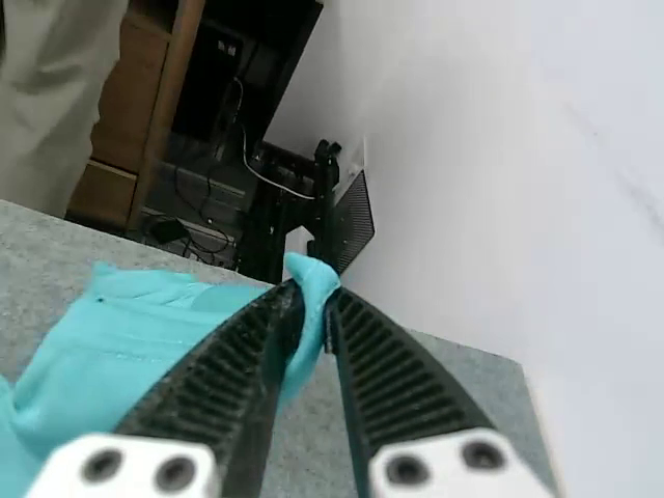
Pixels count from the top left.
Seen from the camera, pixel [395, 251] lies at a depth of 1134 millimetres.
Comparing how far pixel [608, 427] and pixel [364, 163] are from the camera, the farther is pixel [364, 163].
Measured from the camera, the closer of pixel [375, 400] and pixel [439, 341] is pixel [375, 400].
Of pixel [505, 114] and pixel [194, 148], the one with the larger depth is pixel [194, 148].
